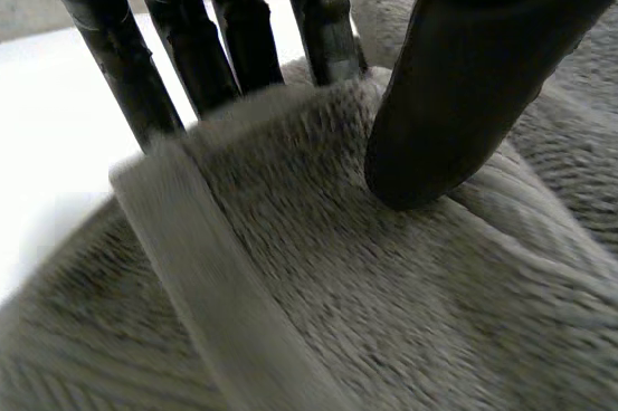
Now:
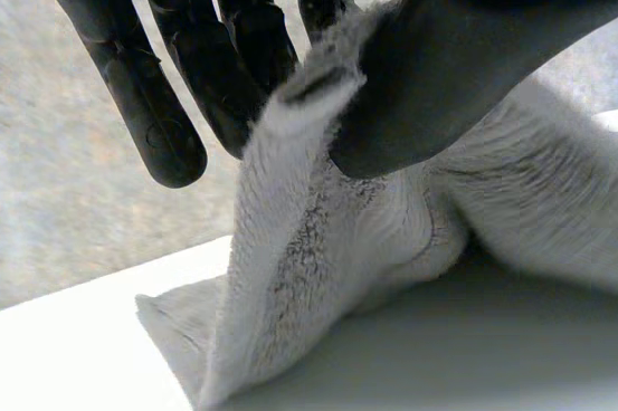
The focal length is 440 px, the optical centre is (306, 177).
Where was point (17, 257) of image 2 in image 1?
out of view
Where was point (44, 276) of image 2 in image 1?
out of view
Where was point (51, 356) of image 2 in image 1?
out of view
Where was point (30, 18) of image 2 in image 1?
out of view
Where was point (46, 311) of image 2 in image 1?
out of view
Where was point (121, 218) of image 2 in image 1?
out of view
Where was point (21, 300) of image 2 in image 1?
out of view
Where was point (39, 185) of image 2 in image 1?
out of view
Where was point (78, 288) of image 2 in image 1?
out of view
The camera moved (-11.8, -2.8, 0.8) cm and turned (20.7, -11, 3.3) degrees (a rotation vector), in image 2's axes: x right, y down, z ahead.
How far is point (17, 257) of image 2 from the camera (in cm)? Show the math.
Match in image 1: out of view, so can't triangulate
Estimated depth ≈ 50.1 cm
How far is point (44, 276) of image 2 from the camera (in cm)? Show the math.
Match in image 1: out of view, so can't triangulate
Estimated depth ≈ 51.3 cm
